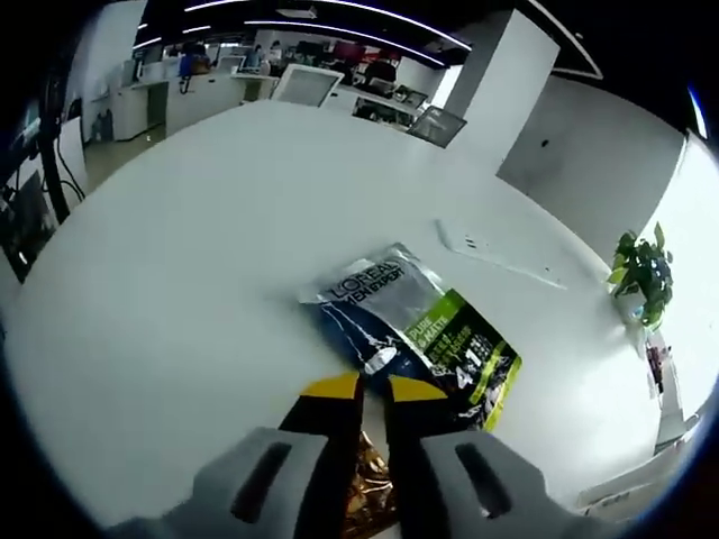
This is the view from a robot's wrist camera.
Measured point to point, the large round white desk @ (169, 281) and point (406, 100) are 143.2 in apart.
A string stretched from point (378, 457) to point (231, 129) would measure 18.1 in.
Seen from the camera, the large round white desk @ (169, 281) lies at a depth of 4.4 in.
